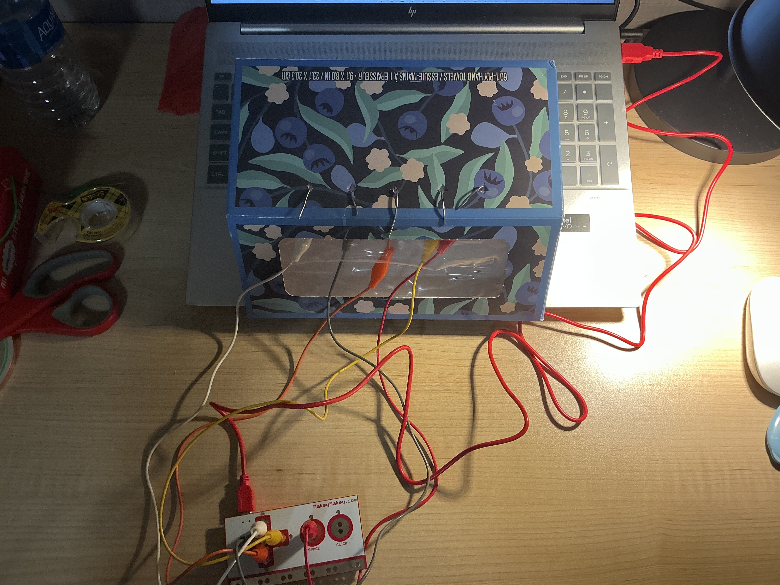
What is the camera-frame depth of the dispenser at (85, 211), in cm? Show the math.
Edges: (40, 216), (130, 214)
Real size across the view ~ 7.7 cm
Size in pixels = sqrt((130 - 40)**2 + (216 - 214)**2) = 90 px
Focal length ~ 630 px
Depth = focal length * real size / size in pixels = 630 * 7.7 / 90 = 53.9 cm
